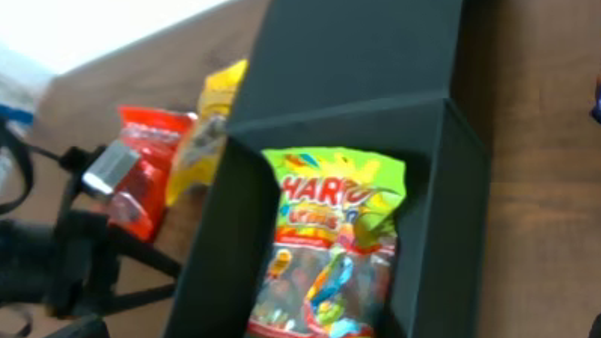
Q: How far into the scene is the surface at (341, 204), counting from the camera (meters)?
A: 0.368 m.
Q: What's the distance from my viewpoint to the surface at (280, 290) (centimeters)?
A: 37.7 cm.
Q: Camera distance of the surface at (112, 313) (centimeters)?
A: 35.5 cm.
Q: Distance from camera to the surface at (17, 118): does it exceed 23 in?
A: Yes.
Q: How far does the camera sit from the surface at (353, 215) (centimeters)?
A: 33.9 cm.
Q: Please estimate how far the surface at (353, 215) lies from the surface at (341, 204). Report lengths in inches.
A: 1.2 in.
